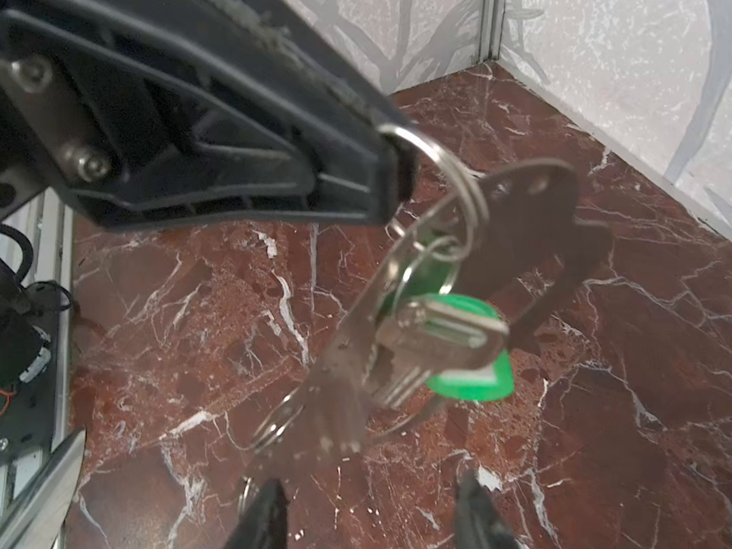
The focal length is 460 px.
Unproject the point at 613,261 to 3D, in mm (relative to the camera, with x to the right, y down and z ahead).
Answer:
(273, -15, 507)

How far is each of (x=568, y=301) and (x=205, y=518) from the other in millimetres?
389

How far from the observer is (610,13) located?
0.584 meters

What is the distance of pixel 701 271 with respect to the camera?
490mm

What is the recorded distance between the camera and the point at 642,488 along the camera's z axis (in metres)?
0.377

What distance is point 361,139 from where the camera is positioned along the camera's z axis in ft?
0.214

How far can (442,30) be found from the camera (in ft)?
2.560

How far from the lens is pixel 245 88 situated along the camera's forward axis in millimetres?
65

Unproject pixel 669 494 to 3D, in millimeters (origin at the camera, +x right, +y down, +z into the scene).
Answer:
(238, 159, 374)

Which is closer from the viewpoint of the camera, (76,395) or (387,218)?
(387,218)

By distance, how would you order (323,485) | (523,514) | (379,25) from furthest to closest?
(379,25)
(323,485)
(523,514)

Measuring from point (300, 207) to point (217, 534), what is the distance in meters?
0.383

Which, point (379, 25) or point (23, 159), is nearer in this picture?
point (23, 159)

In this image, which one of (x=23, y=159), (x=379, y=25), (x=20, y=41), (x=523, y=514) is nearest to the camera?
(x=20, y=41)

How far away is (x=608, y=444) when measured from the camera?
1.309 ft

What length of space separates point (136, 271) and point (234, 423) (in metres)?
0.244

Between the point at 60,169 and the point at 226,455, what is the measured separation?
37.4 centimetres

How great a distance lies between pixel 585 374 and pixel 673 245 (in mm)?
198

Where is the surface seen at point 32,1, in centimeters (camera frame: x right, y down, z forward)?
(-5.1, -3.9, 6.6)

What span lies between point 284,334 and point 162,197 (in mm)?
406

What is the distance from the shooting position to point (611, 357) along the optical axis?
44.3 centimetres

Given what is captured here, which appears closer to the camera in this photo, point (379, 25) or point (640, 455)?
point (640, 455)

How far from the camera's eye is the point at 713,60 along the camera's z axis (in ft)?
1.615
